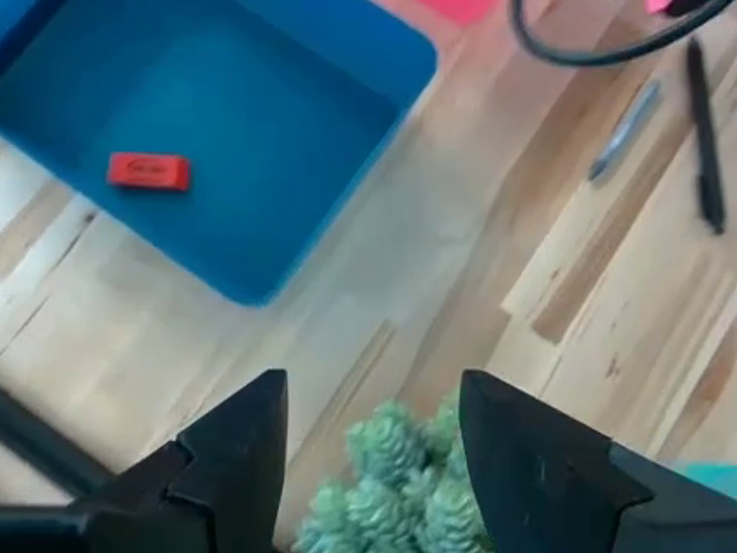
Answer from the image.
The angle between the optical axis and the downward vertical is 12 degrees.
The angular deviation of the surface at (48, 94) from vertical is 89 degrees.
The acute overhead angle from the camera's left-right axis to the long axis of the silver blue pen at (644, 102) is 55 degrees.
